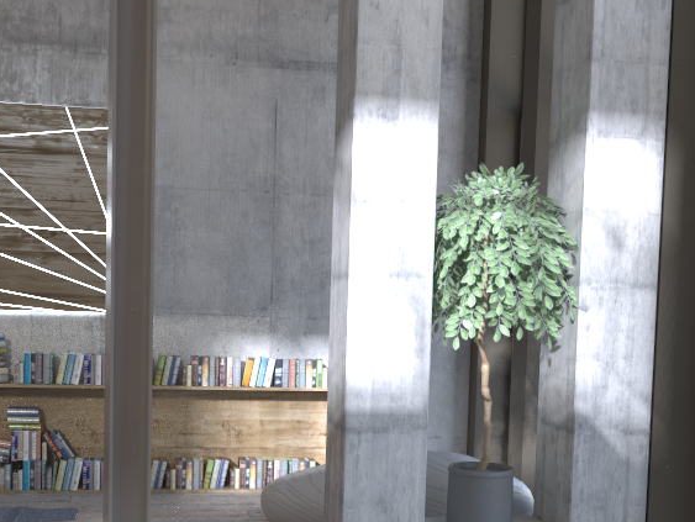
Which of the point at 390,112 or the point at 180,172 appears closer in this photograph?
the point at 390,112

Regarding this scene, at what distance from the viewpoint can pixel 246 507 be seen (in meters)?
7.48

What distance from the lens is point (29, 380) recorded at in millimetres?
7776

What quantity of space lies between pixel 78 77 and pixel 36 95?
1.10 feet

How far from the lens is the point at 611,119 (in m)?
5.33

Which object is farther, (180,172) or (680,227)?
(180,172)

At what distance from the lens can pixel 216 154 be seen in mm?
8364

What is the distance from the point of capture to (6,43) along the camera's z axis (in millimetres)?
8093

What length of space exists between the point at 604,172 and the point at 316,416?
3.85 meters

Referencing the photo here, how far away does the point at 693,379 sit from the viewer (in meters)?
5.38

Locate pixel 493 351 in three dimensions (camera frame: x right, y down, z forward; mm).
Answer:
(1157, 719, 8564)

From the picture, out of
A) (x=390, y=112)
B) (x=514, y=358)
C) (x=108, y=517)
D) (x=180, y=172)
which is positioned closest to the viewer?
(x=108, y=517)

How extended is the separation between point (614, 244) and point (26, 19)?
490 centimetres

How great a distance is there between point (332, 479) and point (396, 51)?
208 centimetres

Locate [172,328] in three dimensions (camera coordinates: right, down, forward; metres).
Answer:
(-1.34, 0.52, 8.27)

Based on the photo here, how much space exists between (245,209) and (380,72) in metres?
3.44

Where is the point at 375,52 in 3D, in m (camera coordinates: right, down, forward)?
(0.13, -0.95, 5.12)

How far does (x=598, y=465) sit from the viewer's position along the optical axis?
5282 mm

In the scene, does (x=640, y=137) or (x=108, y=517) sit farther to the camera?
(x=640, y=137)

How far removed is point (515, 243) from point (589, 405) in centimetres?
88

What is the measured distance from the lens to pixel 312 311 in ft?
27.8

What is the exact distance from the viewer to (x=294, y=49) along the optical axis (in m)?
8.49

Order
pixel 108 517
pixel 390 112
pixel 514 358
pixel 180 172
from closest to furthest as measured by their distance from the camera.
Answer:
pixel 108 517, pixel 390 112, pixel 514 358, pixel 180 172
